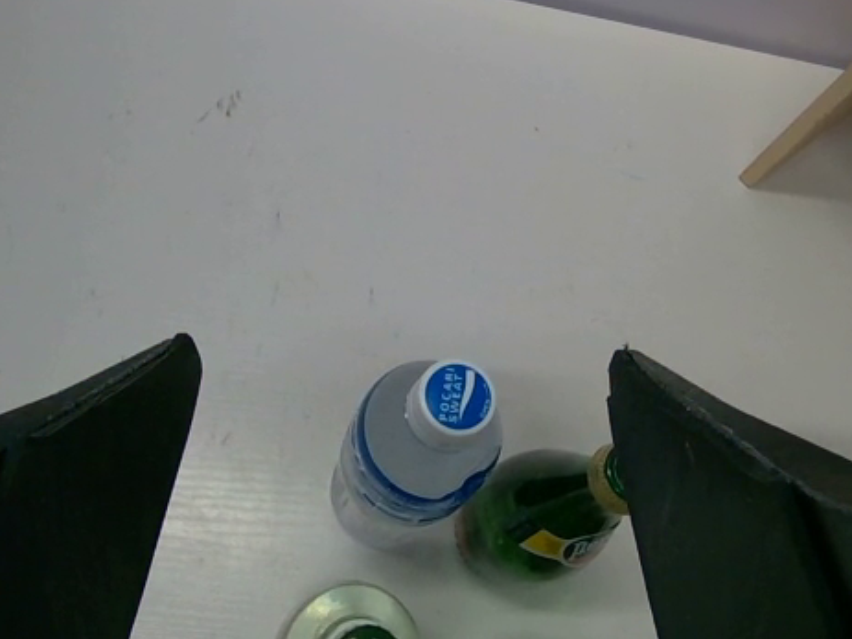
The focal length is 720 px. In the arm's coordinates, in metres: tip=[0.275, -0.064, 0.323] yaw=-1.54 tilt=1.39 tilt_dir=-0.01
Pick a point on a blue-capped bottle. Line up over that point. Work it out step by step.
Blue-capped bottle: pixel (422, 446)
Going straight down, the gripper lands at: (301, 558)
Gap right in the image: about 0.032 m
Gap up in the image: about 0.019 m
Image right, in the arm's axes = (cos(yaw), sin(yaw)) = (cos(-1.54), sin(-1.54)) = (0.031, -1.000)
Image up, in the arm's axes = (-sin(yaw), cos(yaw)) = (1.000, 0.031)
Move = gap right * image right + gap up * image up = 0.032 * (0.031, -1.000) + 0.019 * (1.000, 0.031) = (0.020, -0.031) m
New position = tip + move = (0.275, -0.064) + (0.020, -0.031) = (0.295, -0.095) m
Distance to move = sqrt(0.020^2 + (-0.031)^2) = 0.037 m
Already lined up (within 0.02 m)? 0.037 >= 0.02, so no
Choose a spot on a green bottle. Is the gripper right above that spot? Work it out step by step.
Green bottle: pixel (549, 509)
Going straight down, the gripper lands at: (301, 558)
Gap right in the image: about 0.102 m
Gap up in the image: about 0.009 m
Image right, in the arm's axes = (cos(yaw), sin(yaw)) = (cos(-1.54), sin(-1.54)) = (0.031, -1.000)
Image up, in the arm's axes = (-sin(yaw), cos(yaw)) = (1.000, 0.031)
Move = gap right * image right + gap up * image up = 0.102 * (0.031, -1.000) + 0.009 * (1.000, 0.031) = (0.012, -0.102) m
New position = tip + move = (0.275, -0.064) + (0.012, -0.102) = (0.287, -0.166) m
Distance to move = sqrt(0.012^2 + (-0.102)^2) = 0.103 m
Lined up (within 0.02 m)? 0.103 >= 0.02, so no
